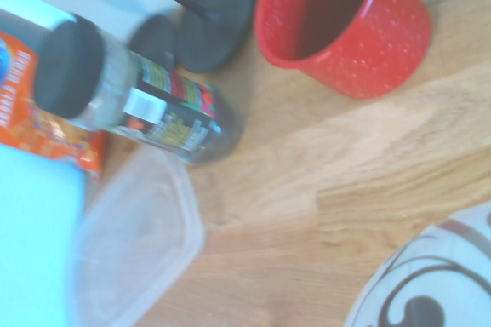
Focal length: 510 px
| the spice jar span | 17 centimetres |
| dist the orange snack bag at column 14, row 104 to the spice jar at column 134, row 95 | 27 centimetres |
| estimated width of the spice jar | 6 centimetres |
